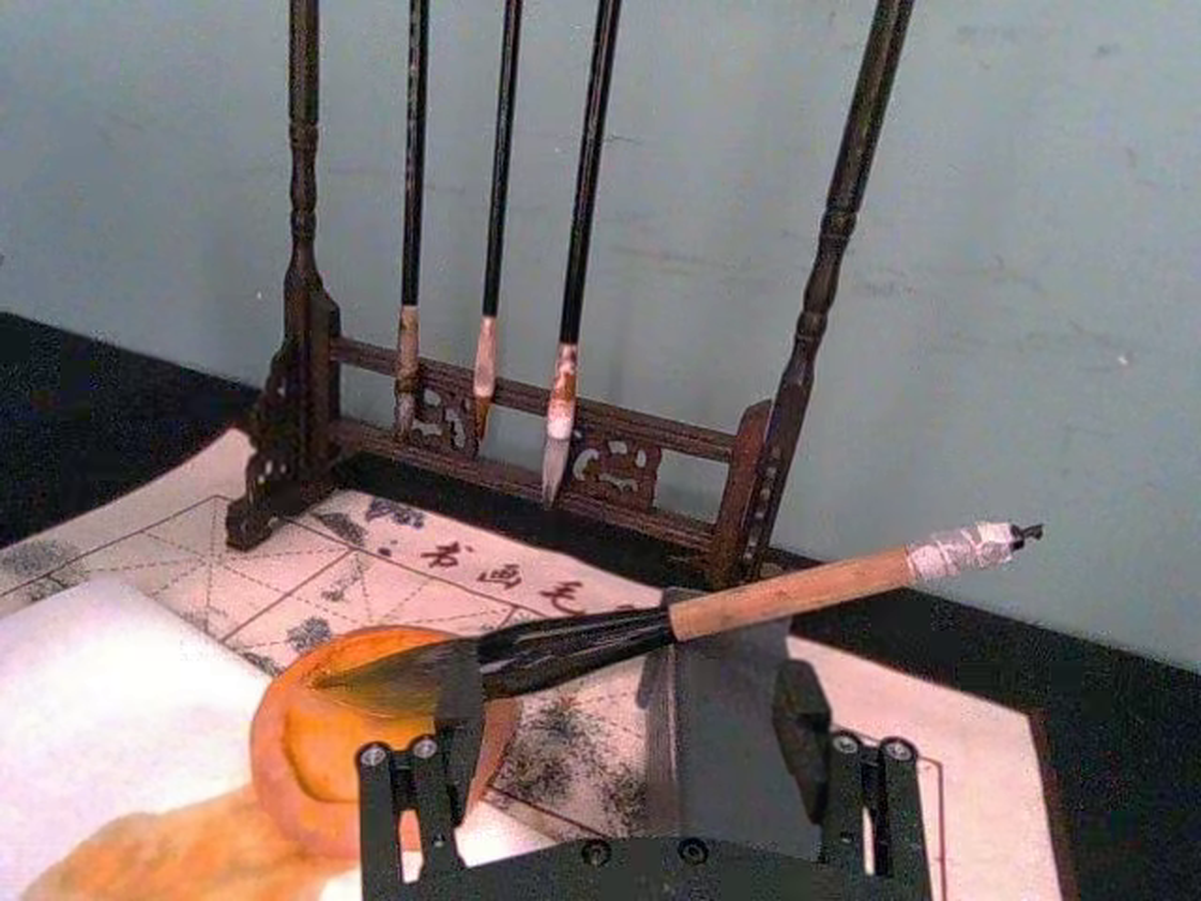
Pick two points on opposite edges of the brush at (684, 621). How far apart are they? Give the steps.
Real size ≈ 24.6 cm
Endpoints: (340, 700), (1023, 544)
Size in the image = √((1023 - 340)² + (700 - 544)²) = 701 px
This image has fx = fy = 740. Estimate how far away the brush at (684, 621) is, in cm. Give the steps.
Distance from the camera = focal length · real size / size in the image = 740 · 24.6 / 701 = 26.0 cm
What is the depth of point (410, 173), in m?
0.32
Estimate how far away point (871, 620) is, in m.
0.40
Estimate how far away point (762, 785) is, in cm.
21.1
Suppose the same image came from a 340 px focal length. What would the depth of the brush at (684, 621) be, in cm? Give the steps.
Distance from the camera = focal length · real size / size in the image = 340 · 24.6 / 701 = 11.9 cm
